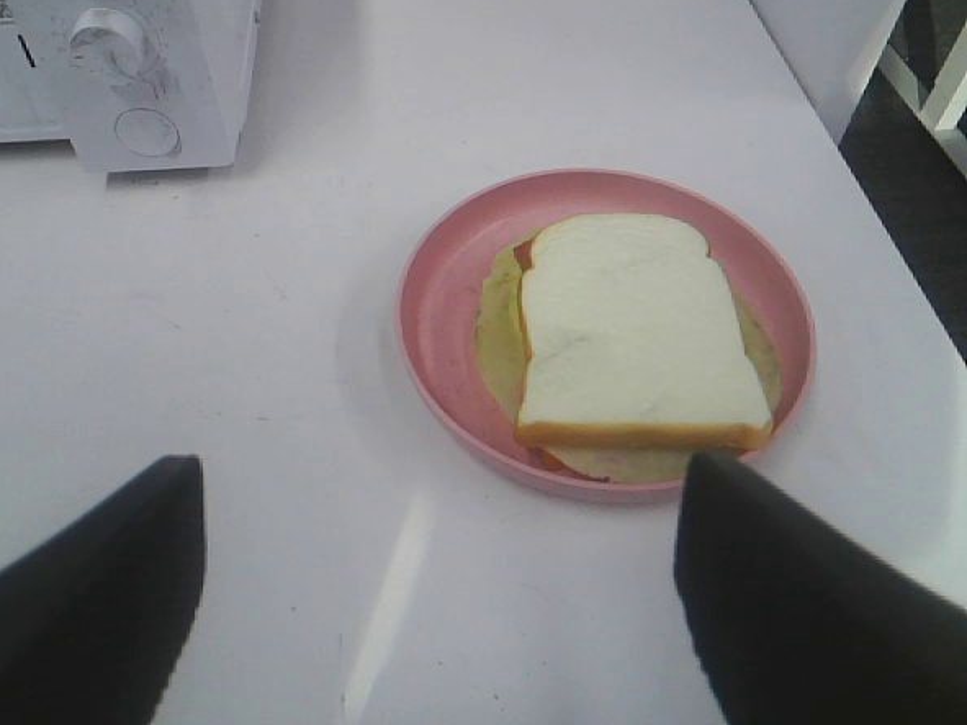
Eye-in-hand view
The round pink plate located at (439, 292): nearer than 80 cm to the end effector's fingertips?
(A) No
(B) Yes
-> (B) Yes
